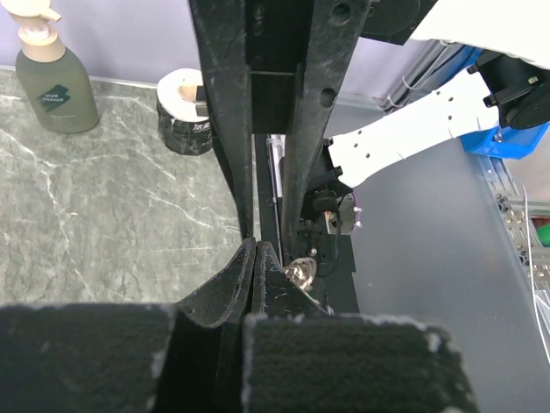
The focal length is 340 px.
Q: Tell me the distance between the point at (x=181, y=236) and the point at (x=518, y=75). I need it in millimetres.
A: 467
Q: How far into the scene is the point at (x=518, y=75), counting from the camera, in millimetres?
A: 356
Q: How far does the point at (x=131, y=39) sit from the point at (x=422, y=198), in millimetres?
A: 620
